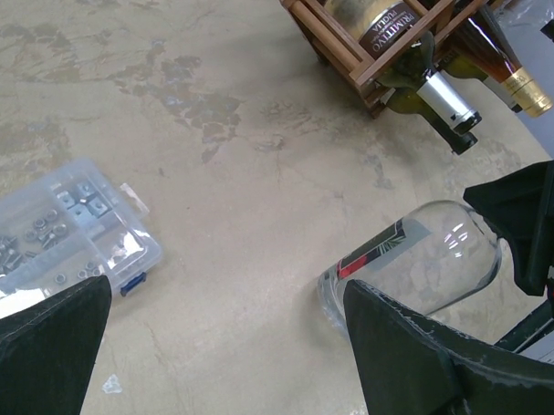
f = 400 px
If you had to point to where the wine bottle near (376, 20) is, would you point right or left of centre?
=> Right
To bring the wine bottle near (376, 20) and the gripper together by moving only the gripper, which way should it go in the camera view: left or right?
=> Right
